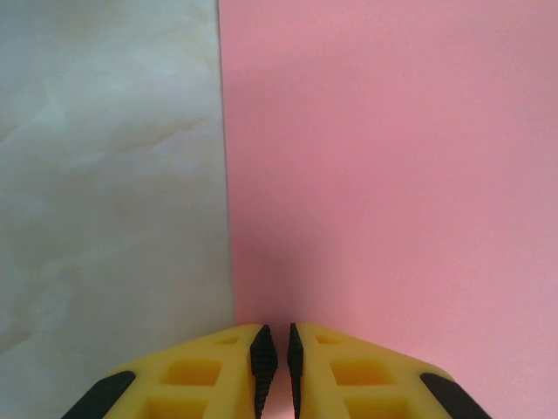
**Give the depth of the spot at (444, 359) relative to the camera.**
It's about 3.5 inches away.

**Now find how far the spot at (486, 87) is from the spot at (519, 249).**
About 1.6 inches, straight-line.

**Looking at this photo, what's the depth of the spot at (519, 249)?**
The camera is 3.5 inches from the spot at (519, 249).

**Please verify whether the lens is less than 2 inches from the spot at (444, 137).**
No

